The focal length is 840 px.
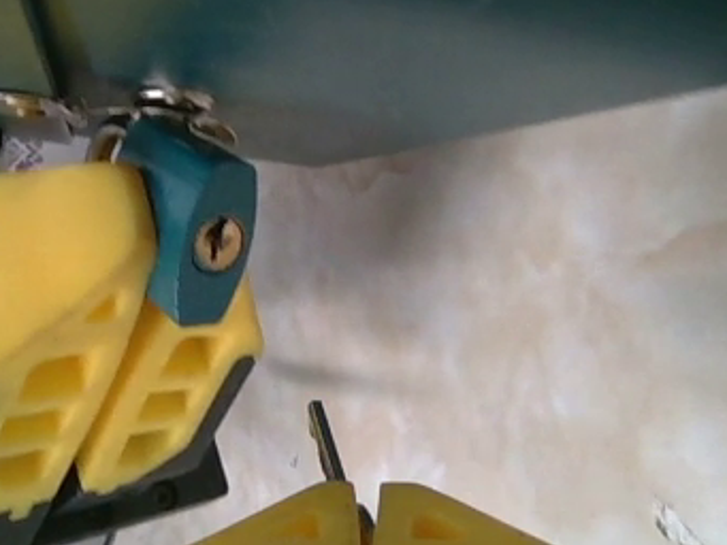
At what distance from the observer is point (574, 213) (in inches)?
6.16

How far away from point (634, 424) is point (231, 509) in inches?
10.61

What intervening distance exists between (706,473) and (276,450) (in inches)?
8.21

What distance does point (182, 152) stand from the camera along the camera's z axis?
10.5 cm

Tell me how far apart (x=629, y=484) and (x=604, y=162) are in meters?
0.057

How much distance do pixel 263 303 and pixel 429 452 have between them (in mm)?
127

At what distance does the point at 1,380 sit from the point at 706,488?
0.348 ft

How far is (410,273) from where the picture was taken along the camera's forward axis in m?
0.216

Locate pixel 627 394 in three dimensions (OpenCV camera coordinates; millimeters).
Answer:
(46, 21, 148)

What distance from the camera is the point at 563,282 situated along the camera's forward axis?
161 millimetres

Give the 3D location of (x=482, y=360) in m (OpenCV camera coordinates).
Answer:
(0.027, 0.019, 0.189)

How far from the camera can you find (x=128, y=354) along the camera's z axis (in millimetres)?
131

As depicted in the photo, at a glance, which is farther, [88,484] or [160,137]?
[88,484]

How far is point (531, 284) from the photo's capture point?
0.170 metres

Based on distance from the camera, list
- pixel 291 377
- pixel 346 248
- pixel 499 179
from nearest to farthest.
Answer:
1. pixel 499 179
2. pixel 346 248
3. pixel 291 377

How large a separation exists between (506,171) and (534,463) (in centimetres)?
6.0

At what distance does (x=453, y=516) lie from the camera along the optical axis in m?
0.084

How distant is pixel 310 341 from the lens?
11.08 inches

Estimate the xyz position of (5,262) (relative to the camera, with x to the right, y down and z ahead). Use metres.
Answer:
(-0.046, -0.001, 0.107)

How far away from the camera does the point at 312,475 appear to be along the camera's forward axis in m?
0.287

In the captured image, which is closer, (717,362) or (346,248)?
(717,362)

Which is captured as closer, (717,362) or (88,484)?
(717,362)

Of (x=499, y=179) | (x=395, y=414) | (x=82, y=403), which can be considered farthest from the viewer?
(x=395, y=414)
